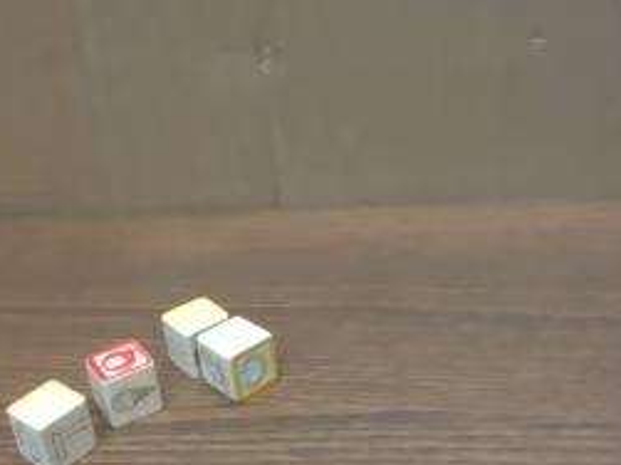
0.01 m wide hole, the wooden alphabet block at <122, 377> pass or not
no
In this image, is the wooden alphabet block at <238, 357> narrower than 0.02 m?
no
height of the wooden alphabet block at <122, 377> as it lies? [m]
0.031 m
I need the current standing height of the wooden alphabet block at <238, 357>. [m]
0.031 m
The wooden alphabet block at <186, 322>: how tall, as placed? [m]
0.030 m
